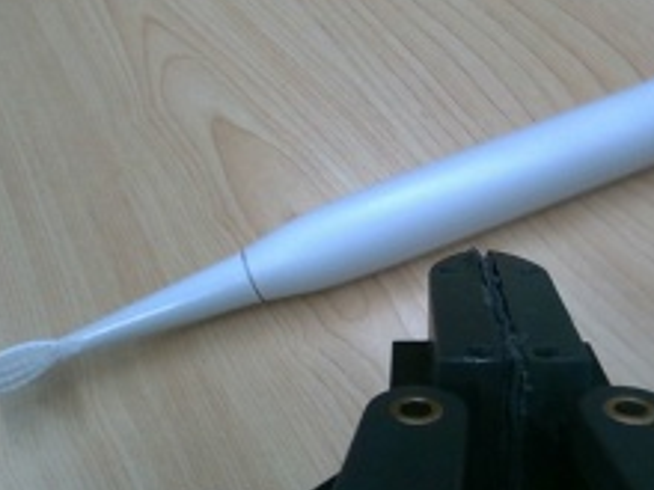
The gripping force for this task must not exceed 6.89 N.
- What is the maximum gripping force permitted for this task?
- 6.89 N
- Between the toothbrush located at <423, 212> and point <349, 60>, what's the distance, in cm?
- Best guess: 9.0 centimetres.
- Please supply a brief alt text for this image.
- Black gripper near a slender white object on wood
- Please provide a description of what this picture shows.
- A slender white object resembling a toothbrush, with a tapered neck and a dark seam, lies on a light wood-grain surface, with a black gripper visible in the foreground.
- Which has more distance from the camera: the toothbrush located at <423, 212> or point <349, 60>?
- The more distant is point <349, 60>.
- Which is nearer to the camera, would you say: point <153, 135> or point <497, 236>?
- Should be point <497, 236>.
